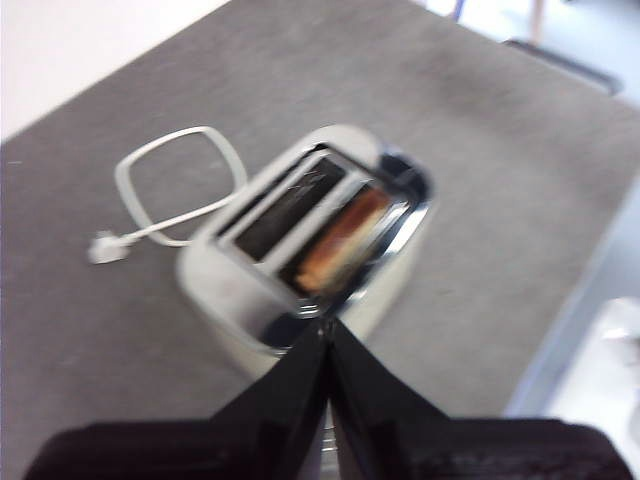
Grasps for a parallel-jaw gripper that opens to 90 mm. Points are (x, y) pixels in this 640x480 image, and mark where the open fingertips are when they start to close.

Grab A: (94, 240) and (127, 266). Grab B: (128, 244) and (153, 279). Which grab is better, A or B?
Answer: A

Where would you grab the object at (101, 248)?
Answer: [[82, 261], [140, 240]]

